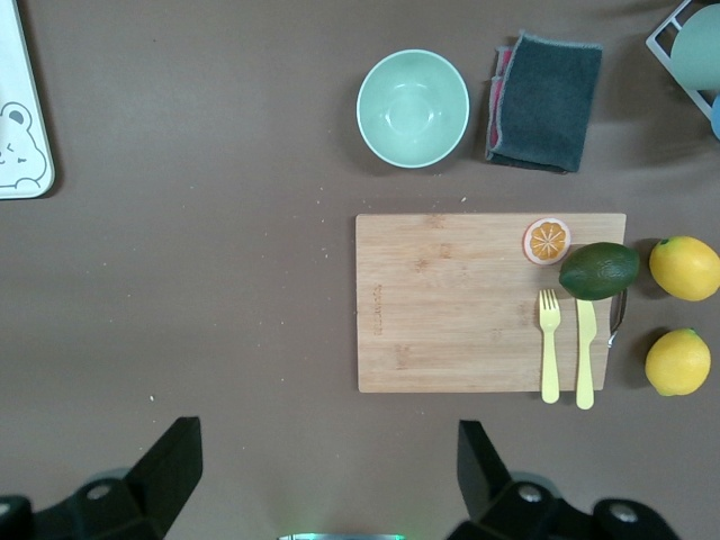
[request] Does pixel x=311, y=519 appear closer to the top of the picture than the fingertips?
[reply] No.
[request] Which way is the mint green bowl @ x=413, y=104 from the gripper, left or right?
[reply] To grasp the mint green bowl @ x=413, y=104, the jaws have to slide right.
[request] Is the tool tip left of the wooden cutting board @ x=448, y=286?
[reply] Yes.
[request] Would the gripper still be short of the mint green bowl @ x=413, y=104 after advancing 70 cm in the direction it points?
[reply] No.
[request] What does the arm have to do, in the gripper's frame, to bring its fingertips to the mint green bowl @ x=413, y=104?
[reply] Measured from the fingertips in the gripper's own frame, the mint green bowl @ x=413, y=104 lies 2.8 in to the right, 8.4 in up and 14.2 in forward.
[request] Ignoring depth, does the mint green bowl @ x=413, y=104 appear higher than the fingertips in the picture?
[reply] Yes.
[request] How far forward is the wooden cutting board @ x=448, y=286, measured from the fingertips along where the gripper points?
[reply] Along the gripper's pointing direction, the wooden cutting board @ x=448, y=286 lies ahead of the fingertips by 15.2 in.
